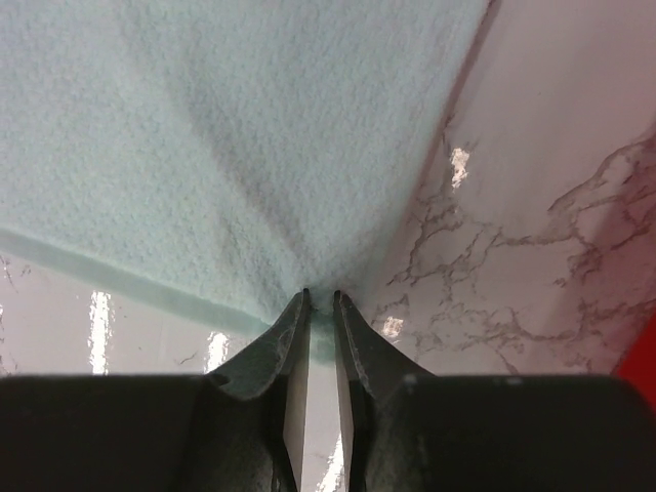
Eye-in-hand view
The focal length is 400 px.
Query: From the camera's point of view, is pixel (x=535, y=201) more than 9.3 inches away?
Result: No.
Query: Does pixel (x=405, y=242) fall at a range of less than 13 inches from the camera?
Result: Yes.
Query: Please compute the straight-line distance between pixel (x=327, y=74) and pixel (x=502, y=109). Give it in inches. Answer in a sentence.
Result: The direct distance between pixel (x=327, y=74) and pixel (x=502, y=109) works out to 2 inches.
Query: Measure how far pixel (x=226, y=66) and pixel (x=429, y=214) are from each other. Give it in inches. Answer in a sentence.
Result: The straight-line distance between pixel (x=226, y=66) and pixel (x=429, y=214) is 3 inches.
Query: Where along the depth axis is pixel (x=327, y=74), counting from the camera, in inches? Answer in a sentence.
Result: Pixel (x=327, y=74) is at a depth of 5 inches.
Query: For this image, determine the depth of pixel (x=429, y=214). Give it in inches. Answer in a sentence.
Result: In this image, the depth of pixel (x=429, y=214) is roughly 5 inches.
